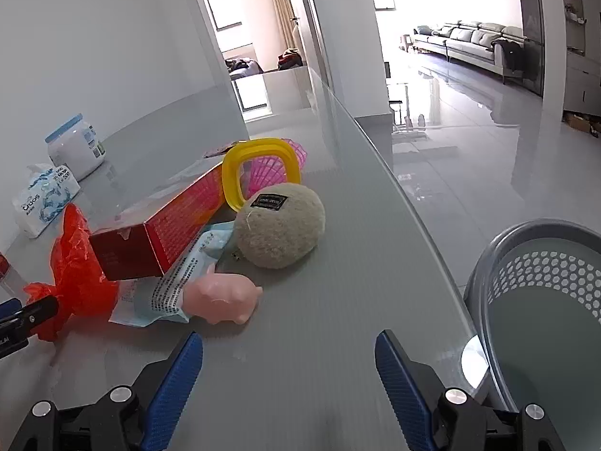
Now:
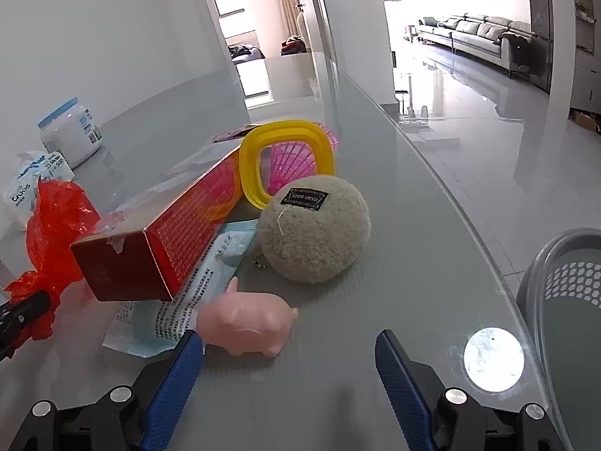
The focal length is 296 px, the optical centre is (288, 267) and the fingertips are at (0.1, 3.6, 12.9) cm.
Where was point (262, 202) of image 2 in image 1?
[239, 206]
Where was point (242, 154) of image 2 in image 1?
[224, 168]
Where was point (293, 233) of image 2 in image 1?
[258, 228]
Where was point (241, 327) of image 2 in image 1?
[214, 298]
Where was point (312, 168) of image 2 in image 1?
[283, 177]
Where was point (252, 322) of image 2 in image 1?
[223, 294]
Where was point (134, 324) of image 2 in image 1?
[135, 302]
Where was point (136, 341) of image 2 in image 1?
[136, 315]
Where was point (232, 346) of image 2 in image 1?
[209, 315]
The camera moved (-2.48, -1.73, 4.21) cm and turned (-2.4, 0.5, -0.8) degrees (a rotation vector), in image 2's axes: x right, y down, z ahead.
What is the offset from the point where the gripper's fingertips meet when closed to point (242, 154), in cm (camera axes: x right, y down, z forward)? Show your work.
Match in image 1: (224, 168)
Lens distortion: too large to triangulate
Depth by eye ~ 21.7 cm
Right of the camera ~ -3.6 cm
Down from the camera ~ -8.8 cm
From the fingertips = (right, down, depth) - fingertips = (-3.6, -8.8, 21.7) - (0.1, 3.6, 12.9) = (-3.7, -12.4, 8.8) cm
Between the fingers? no
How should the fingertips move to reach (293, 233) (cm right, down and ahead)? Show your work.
Match in image 1: (258, 228)
Lens distortion: small
With the camera's turn undone = (258, 228) rotated by (2.4, -0.5, 0.8) degrees = (256, 215)
Shift in x = 256 - 293 = -37 px
Pixels from centre = 256 - 288 = -32 px
Depth = (focal length * move right - pixels from centre * move ahead) / shift = (296 * (-2.48) - (-32) * 4.21) / (-37) = (-734.08 - (-134.72)) / (-37) = -599.36 / (-37) = 16.2 cm
Right of the camera = (x - centre x) * depth / focal length = (293 - 288) * 16.2 / 296 = 0.3 cm
Down from the camera = (y - centre y) * depth / focal length = (233 - 267) * 16.2 / 296 = -1.9 cm
From the fingertips = (right, down, depth) - fingertips = (0.3, -1.9, 16.2) - (0.1, 3.6, 12.9) = (0.2, -5.5, 3.3) cm
Between the fingers? no
